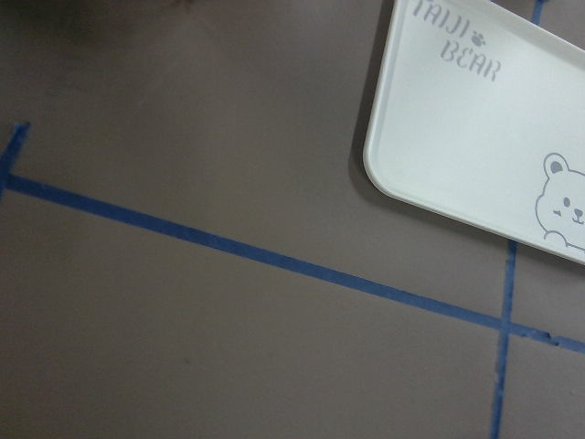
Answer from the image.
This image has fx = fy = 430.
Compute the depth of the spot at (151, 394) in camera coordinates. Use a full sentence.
The spot at (151, 394) lies at roughly 11.0 in from the camera.
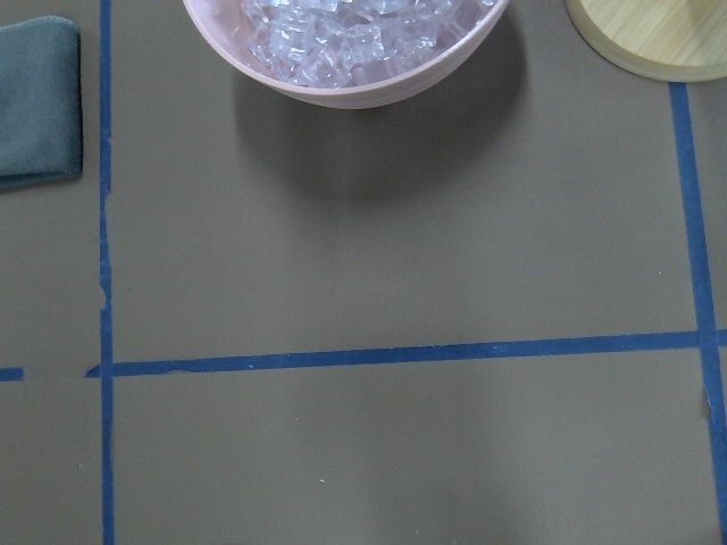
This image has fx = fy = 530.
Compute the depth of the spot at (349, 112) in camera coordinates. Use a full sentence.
The spot at (349, 112) lies at roughly 14.4 in from the camera.
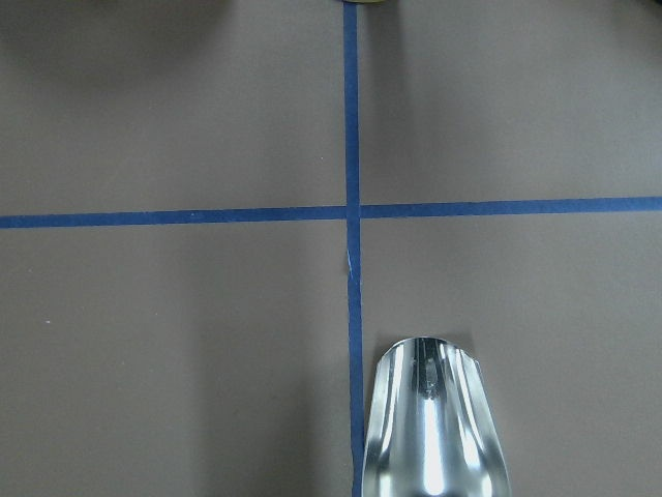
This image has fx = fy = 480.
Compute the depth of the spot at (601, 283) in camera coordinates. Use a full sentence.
The spot at (601, 283) lies at roughly 13.6 in from the camera.
